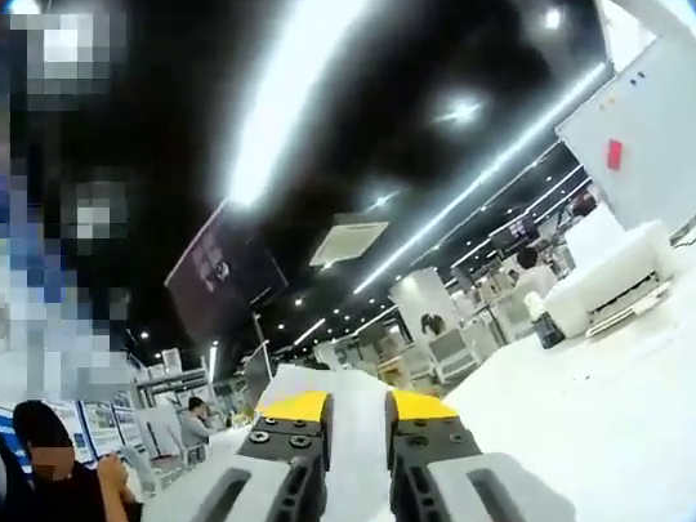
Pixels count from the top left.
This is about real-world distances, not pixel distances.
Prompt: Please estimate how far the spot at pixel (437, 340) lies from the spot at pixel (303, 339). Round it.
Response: 288 centimeters

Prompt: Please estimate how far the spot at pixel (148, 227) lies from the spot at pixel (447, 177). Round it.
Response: 369 centimeters

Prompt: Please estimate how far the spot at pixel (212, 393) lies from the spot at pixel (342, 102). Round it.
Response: 450 centimeters

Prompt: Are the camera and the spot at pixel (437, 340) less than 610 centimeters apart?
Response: yes

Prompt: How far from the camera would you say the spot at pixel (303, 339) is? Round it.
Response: 487 centimeters

